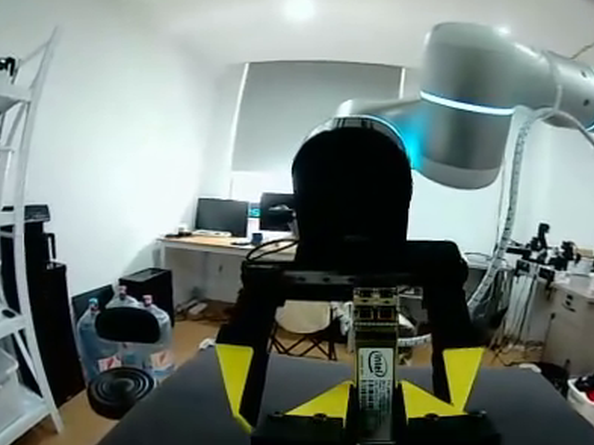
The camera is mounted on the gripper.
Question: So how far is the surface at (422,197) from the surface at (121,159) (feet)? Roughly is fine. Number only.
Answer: 9

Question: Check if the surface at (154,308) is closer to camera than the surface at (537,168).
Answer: yes

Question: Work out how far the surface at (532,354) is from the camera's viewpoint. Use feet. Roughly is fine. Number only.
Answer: 6

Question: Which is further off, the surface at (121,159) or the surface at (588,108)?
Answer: surface at (121,159)

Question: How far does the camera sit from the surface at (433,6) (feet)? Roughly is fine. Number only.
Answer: 6

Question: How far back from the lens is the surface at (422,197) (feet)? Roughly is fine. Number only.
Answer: 9

